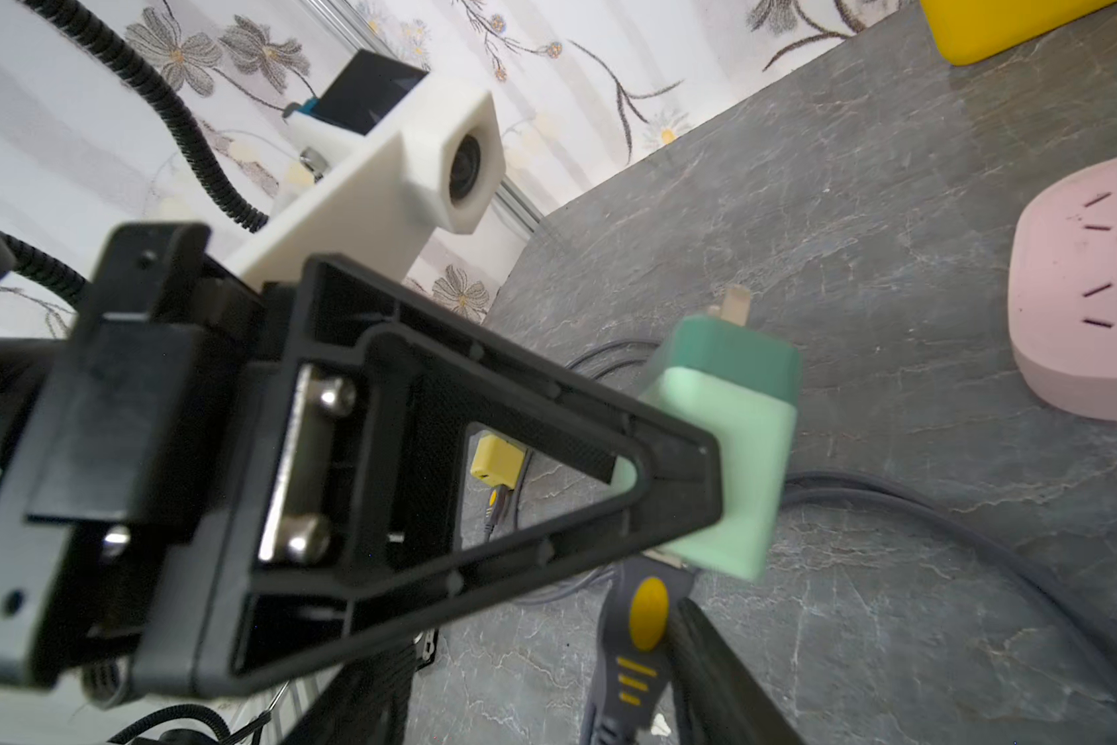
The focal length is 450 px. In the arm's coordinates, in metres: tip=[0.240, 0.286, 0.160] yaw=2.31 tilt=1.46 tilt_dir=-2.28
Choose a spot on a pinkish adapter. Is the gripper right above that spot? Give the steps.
Pinkish adapter: pixel (1063, 325)
Spot straight below the gripper: (534, 634)
Gap right in the picture ≈ 0.142 m
Gap up in the picture ≈ 0.092 m
Picture right, in the arm's axes = (cos(yaw), sin(yaw)) = (cos(2.31), sin(2.31)) = (-0.674, 0.739)
Picture up, in the arm's axes = (-sin(yaw), cos(yaw)) = (-0.739, -0.674)
Move = gap right · picture right + gap up · picture up = 0.142 · (-0.674, 0.739) + 0.092 · (-0.739, -0.674) = (-0.164, 0.043) m
New position = tip + move = (0.240, 0.286) + (-0.164, 0.043) = (0.076, 0.329) m
Distance to move = √((-0.164)² + 0.043²) = 0.170 m
Lined up (within 0.02 m)? 0.170 ≥ 0.02, so no
